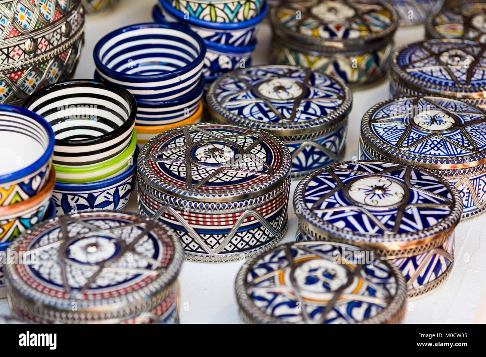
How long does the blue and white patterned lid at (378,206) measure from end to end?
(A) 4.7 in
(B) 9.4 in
(A) 4.7 in
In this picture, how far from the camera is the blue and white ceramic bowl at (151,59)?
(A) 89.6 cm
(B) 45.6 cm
(A) 89.6 cm
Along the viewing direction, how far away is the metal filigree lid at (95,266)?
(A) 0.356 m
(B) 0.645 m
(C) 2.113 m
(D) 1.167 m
(B) 0.645 m
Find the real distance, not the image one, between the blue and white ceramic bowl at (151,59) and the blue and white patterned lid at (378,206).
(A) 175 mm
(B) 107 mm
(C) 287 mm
(C) 287 mm
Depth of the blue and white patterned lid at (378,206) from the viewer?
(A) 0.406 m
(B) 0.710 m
(B) 0.710 m
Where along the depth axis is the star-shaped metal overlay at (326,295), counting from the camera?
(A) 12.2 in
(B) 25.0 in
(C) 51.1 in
(B) 25.0 in
